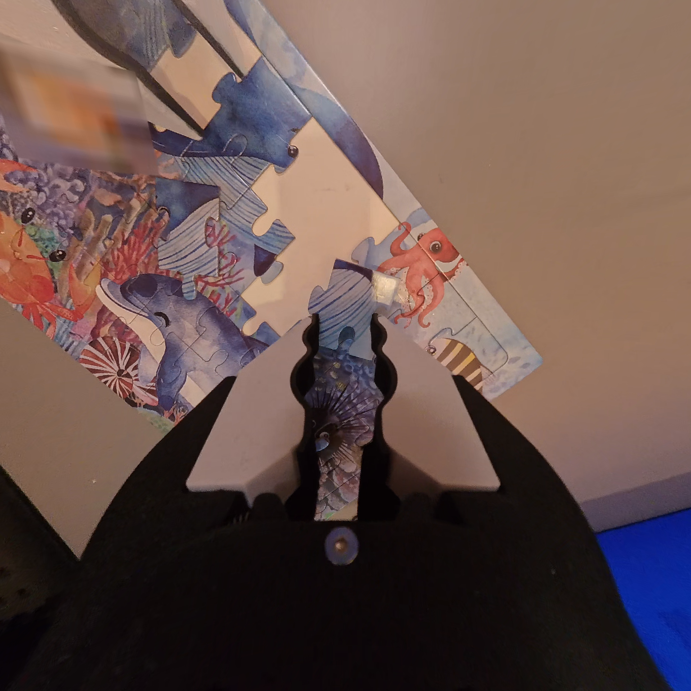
[request] Hey, which is nearer the camera, the surface at (659, 492) or the surface at (418, 309)?
[reply] the surface at (418, 309)
[request] Please tell me the depth of the surface at (203, 183) as seen from the camera.
[reply] 15.4 centimetres
[request] does the surface at (645, 560) exceed 30 centimetres in distance from the camera
Yes or no?
[reply] no
